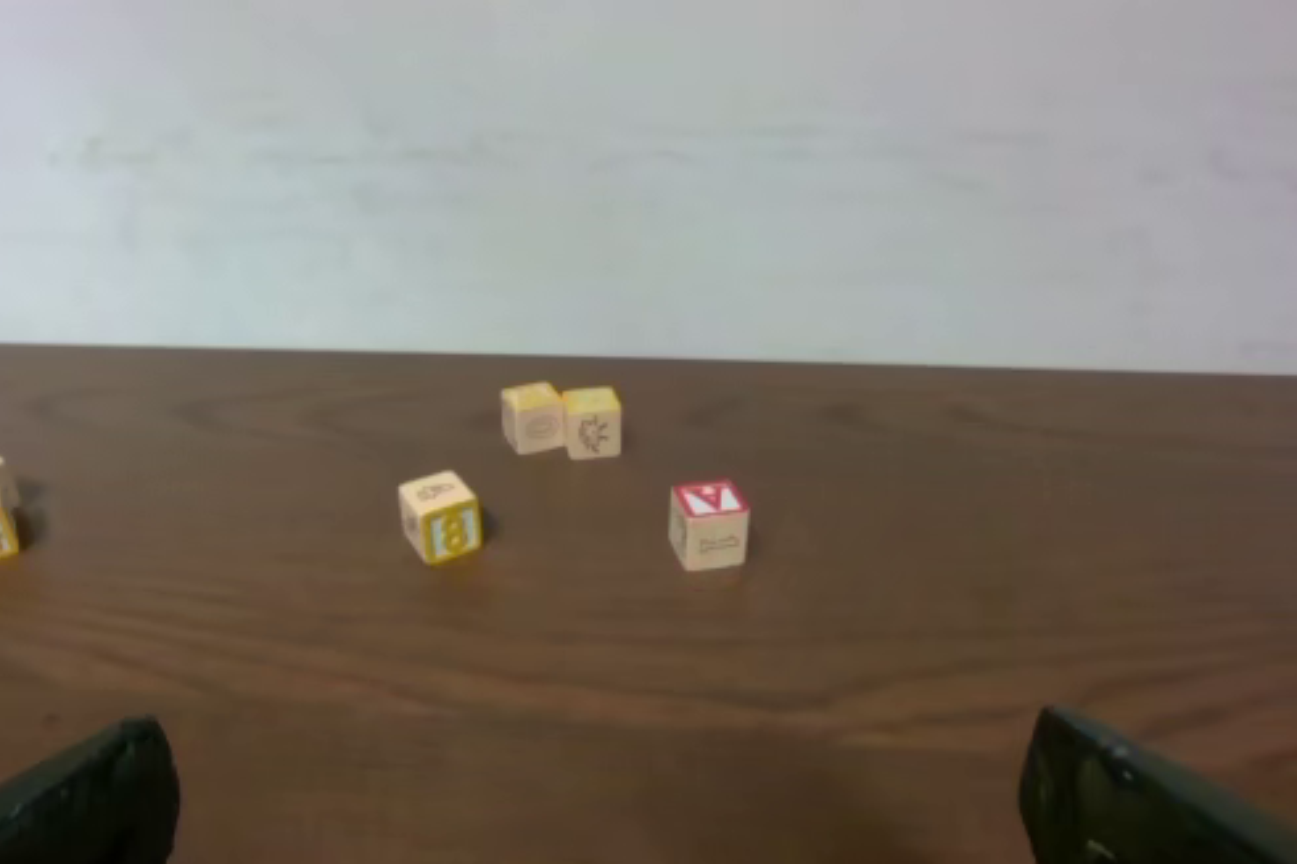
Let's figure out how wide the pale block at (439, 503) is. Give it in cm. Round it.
4
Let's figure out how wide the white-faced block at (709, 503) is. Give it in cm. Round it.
3
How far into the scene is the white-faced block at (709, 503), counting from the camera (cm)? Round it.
38
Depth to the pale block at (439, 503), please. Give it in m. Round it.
0.39
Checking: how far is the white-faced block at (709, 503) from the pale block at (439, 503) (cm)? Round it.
12
